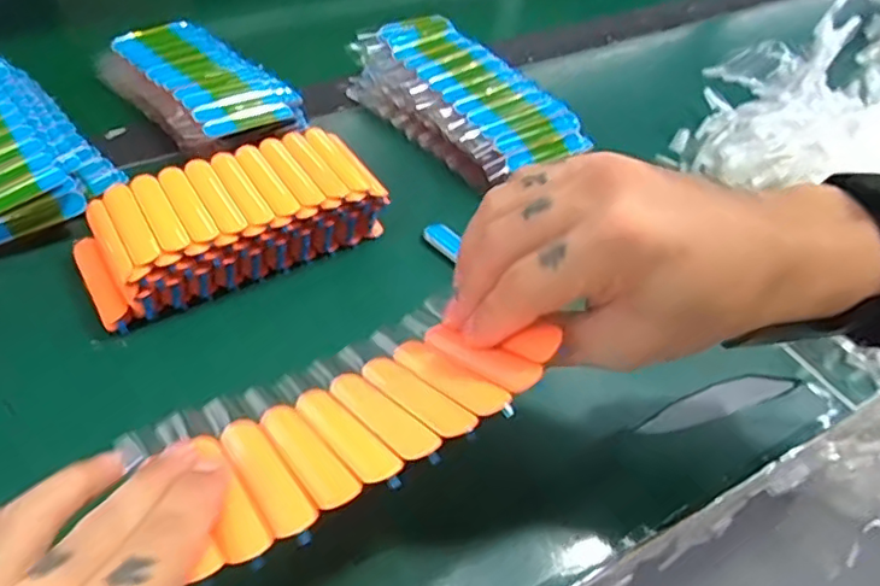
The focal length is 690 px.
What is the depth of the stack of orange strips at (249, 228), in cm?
39.1
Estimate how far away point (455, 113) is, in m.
0.475
